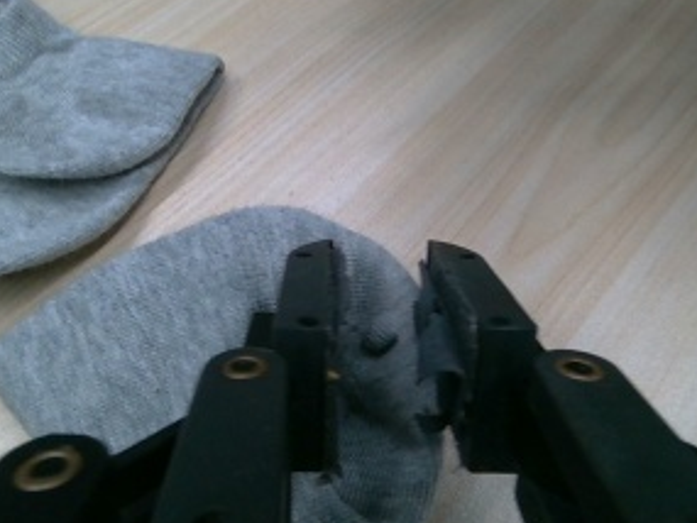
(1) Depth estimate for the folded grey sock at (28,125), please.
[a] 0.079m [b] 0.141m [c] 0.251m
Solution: [b] 0.141m
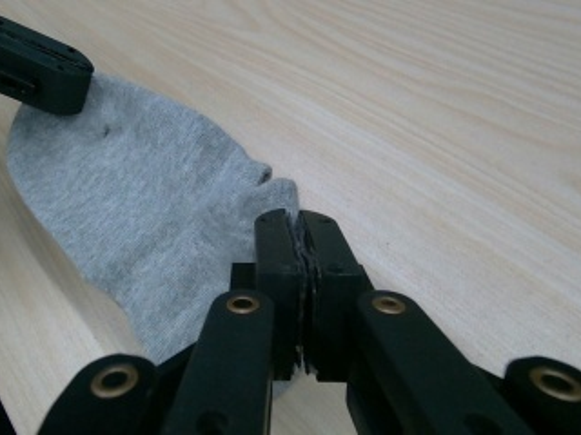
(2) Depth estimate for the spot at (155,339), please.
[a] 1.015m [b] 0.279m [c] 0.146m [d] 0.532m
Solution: [c] 0.146m
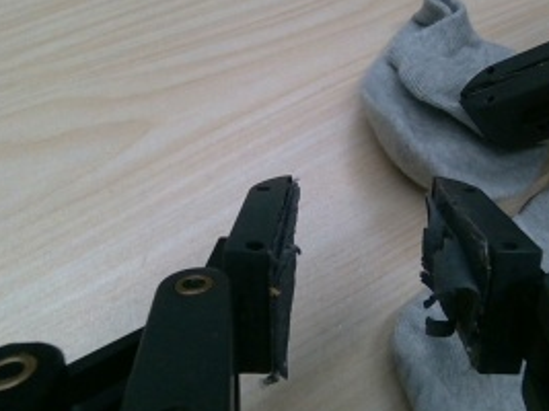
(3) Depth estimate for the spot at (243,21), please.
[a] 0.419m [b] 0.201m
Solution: [b] 0.201m
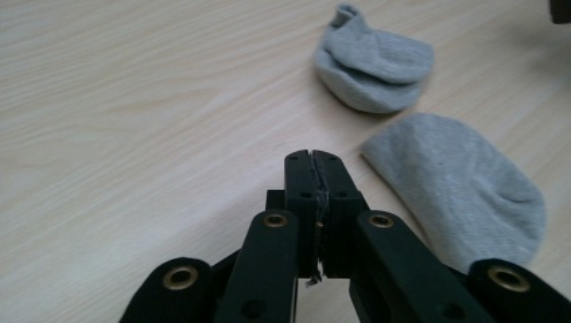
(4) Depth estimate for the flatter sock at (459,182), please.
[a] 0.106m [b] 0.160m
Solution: [b] 0.160m
